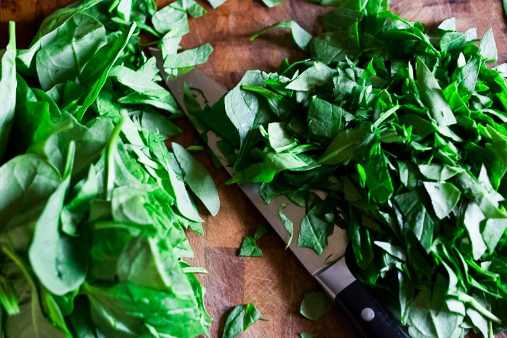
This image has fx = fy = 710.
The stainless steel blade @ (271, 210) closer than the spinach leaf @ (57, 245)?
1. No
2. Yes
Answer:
1
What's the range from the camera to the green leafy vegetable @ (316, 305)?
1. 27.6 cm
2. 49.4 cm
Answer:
2
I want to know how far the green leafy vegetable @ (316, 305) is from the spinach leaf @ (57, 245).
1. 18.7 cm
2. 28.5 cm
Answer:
1
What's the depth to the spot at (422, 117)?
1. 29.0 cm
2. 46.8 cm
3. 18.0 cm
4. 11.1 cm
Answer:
2
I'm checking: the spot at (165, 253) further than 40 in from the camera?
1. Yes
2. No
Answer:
2
